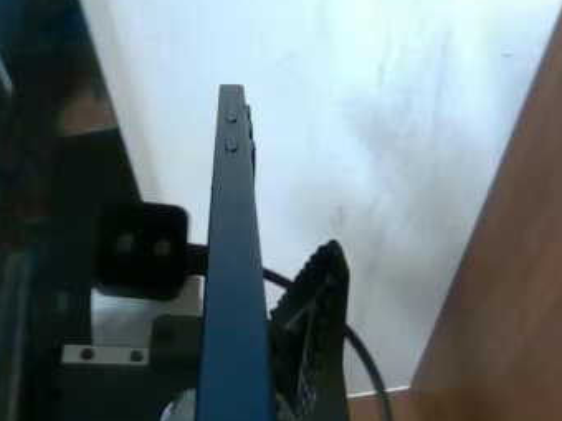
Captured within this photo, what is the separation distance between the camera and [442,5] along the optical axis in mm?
446

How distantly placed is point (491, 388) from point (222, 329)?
0.68m

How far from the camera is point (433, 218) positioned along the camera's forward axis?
2.134 feet

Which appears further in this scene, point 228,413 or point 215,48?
point 215,48

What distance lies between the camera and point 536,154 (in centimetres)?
52.4

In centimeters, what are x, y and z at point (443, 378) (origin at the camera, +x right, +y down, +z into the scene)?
(24.7, 25.8, 83.2)

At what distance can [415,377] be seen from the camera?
970 mm

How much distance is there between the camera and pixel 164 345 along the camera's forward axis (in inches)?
8.38

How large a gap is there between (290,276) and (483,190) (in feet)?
0.83

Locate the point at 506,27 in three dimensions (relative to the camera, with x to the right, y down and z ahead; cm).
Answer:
(19.1, -15.6, 47.1)

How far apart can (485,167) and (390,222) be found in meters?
0.12

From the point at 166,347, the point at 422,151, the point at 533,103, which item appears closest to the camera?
the point at 166,347

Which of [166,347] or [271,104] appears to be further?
[271,104]

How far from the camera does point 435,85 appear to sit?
504 millimetres

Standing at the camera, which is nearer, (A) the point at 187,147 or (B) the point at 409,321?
(A) the point at 187,147

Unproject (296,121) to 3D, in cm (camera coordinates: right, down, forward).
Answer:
(1.4, -8.4, 50.9)

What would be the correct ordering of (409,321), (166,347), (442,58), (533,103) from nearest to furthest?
(166,347)
(442,58)
(533,103)
(409,321)

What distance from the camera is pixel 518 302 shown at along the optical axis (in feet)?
1.93

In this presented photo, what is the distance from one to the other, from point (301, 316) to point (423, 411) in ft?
2.80

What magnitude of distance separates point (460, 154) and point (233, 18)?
0.29m

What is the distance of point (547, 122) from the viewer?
1.643 ft

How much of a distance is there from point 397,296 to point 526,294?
0.22m

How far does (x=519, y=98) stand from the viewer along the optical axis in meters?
0.53
